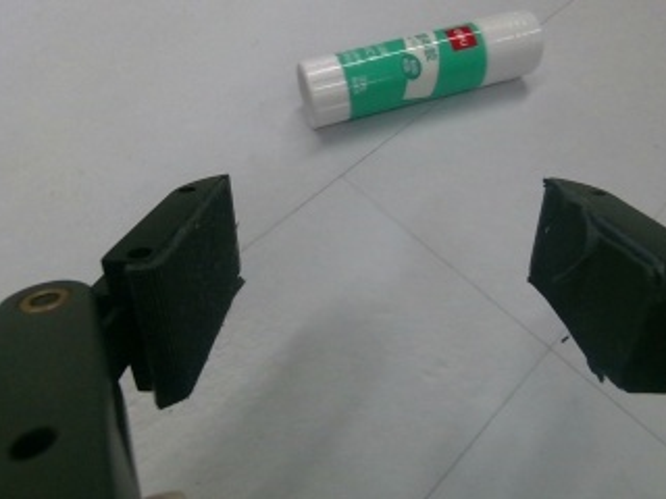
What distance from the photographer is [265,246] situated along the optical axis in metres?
0.16

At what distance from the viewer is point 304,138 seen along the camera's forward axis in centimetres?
17.9

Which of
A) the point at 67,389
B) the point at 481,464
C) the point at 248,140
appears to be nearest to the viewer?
the point at 67,389

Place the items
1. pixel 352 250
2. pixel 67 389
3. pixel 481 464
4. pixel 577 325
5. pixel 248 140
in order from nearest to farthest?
pixel 67 389 → pixel 577 325 → pixel 481 464 → pixel 352 250 → pixel 248 140

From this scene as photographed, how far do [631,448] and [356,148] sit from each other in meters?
0.13

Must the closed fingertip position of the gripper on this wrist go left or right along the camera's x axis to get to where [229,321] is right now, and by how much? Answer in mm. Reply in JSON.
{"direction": "left", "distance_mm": 42}

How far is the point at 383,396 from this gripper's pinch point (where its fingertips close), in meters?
0.05

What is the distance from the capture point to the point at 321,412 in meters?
0.13

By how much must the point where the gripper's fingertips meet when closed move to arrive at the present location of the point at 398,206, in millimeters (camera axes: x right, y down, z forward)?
(13, -11, 54)

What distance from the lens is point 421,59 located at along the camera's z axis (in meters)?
0.17

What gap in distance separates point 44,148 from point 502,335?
0.18m

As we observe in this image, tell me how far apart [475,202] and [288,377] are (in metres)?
0.09

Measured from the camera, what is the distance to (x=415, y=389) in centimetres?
13.0

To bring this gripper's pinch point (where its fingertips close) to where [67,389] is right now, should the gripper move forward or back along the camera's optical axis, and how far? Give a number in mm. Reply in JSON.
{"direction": "back", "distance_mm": 50}

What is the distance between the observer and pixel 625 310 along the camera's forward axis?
77mm

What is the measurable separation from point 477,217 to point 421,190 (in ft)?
0.07

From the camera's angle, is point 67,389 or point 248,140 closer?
point 67,389

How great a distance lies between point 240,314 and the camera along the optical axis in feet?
0.47

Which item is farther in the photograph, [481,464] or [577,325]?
[481,464]

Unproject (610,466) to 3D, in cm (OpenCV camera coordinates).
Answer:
(7.5, 5.9, 11.7)

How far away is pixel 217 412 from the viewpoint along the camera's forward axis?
0.13 meters

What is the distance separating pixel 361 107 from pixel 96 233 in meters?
0.10

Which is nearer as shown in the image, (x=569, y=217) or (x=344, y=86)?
(x=569, y=217)

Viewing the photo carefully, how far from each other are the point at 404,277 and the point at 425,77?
78 millimetres

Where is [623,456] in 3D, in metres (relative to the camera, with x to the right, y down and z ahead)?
(0.079, 0.057, 0.119)

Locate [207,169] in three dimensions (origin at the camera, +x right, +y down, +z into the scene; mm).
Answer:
(-47, -30, 173)

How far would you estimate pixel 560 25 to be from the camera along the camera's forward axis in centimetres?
20.6
